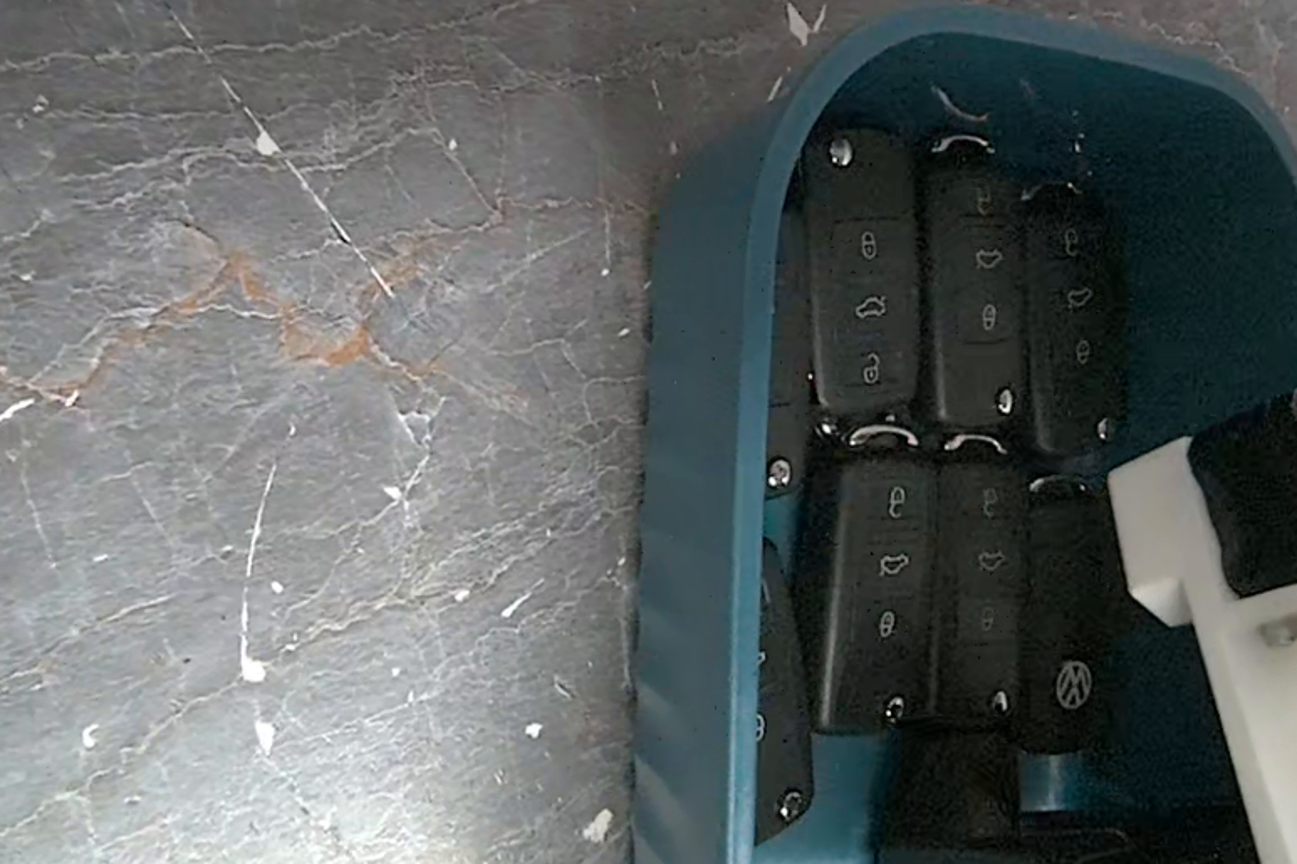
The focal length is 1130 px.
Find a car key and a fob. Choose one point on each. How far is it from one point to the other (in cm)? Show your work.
Car key: pixel (873, 487), depth ≈ 26.2 cm
Fob: pixel (974, 222), depth ≈ 27.7 cm
Gap in the image plane ≈ 6.5 cm
Depth gap = 27.7 − 26.2 = 1.5 cm
Straight-line distance = √(gap in the image plane² + depth gap²) = √(6.5² + 1.5²) = 6.7 cm
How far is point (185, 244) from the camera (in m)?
0.209
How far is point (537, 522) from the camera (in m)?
0.245
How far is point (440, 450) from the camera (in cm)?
23.4
